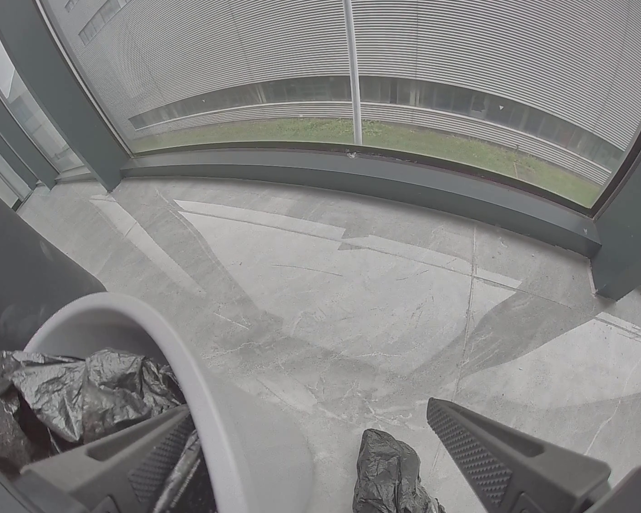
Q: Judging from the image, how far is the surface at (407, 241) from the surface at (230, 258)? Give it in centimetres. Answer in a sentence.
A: Measured in 3D, the distance from the surface at (407, 241) to the surface at (230, 258) is 30.8 cm.
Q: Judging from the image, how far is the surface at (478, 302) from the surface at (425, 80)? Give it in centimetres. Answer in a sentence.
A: Measured in 3D, the distance from the surface at (478, 302) to the surface at (425, 80) is 36.0 cm.
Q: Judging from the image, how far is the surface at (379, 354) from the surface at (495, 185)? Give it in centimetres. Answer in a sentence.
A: Measured in 3D, the distance from the surface at (379, 354) to the surface at (495, 185) is 36.8 cm.
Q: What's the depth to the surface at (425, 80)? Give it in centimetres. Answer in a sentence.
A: From where the picture was taken, the surface at (425, 80) is about 32.8 cm away.
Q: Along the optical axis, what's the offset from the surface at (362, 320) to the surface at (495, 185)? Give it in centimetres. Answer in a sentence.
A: The extra depth of the surface at (495, 185) over the surface at (362, 320) is 5.9 cm.
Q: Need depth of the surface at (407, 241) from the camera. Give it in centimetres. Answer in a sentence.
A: The picture puts the surface at (407, 241) at a depth of 38.3 cm.
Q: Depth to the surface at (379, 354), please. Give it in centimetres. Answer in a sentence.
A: The surface at (379, 354) lies at roughly 28.6 cm from the camera.
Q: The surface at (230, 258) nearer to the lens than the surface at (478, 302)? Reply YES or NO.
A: NO
